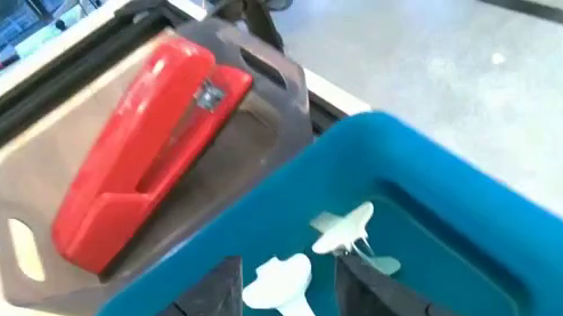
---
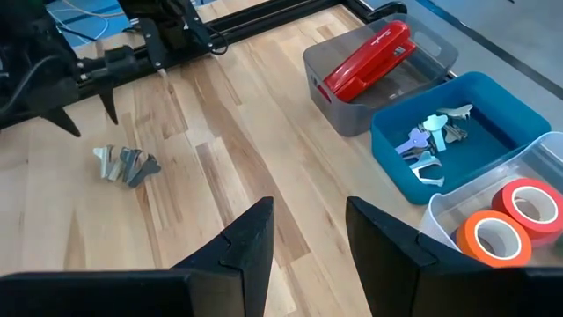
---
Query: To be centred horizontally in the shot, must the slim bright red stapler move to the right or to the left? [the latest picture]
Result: left
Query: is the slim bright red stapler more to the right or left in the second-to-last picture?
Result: left
